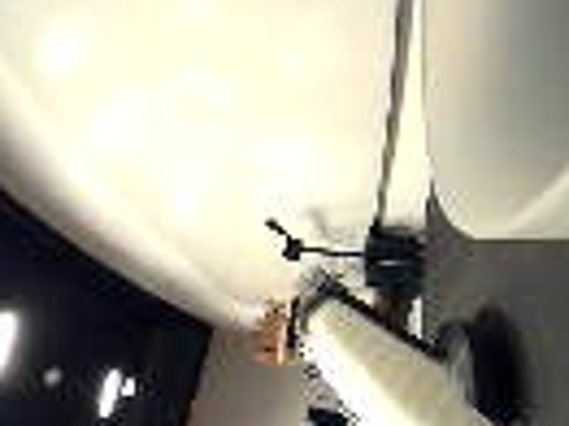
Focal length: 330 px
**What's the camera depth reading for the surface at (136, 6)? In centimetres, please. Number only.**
60.7

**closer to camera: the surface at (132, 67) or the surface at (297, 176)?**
surface at (132, 67)

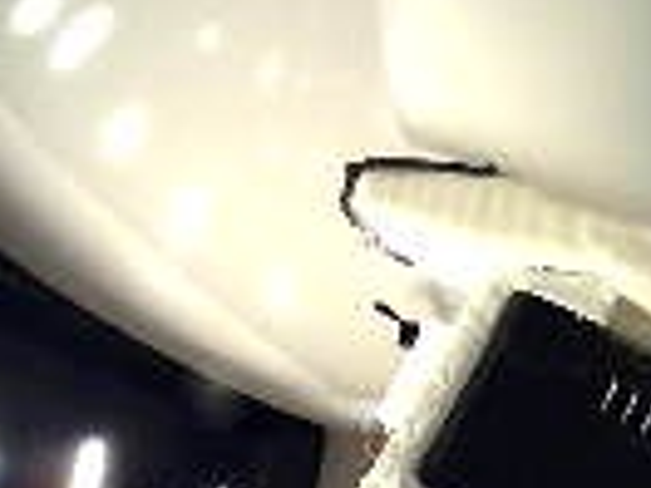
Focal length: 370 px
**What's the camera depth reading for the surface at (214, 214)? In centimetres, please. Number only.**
107.1

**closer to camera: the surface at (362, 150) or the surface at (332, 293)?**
surface at (362, 150)

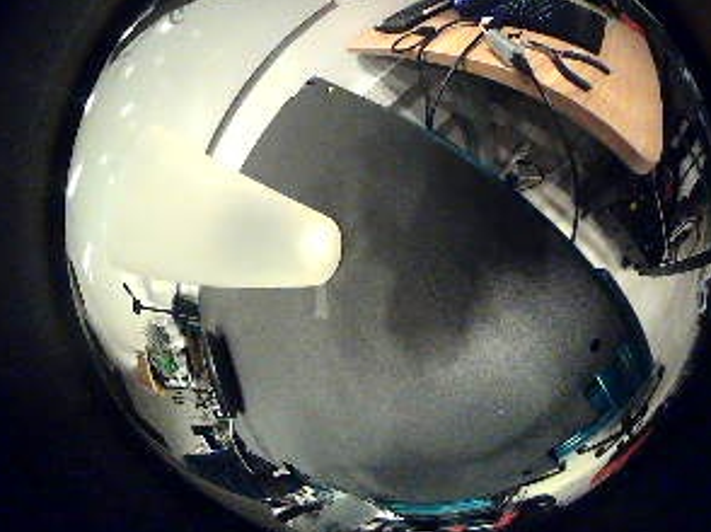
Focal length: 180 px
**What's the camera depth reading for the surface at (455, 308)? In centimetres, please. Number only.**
10.8

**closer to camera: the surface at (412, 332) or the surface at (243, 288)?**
surface at (412, 332)

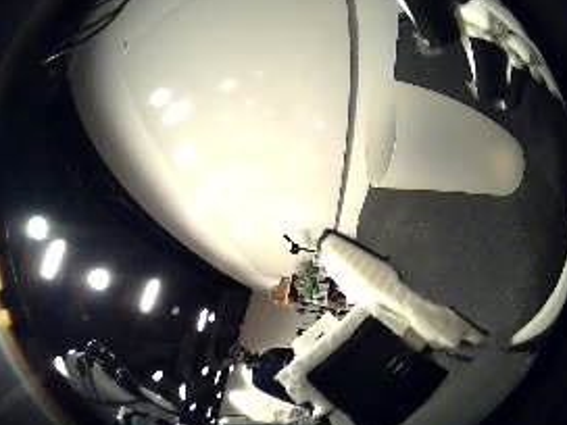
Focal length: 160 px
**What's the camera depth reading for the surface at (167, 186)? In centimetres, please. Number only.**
137.9

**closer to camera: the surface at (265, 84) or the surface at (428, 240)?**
surface at (428, 240)

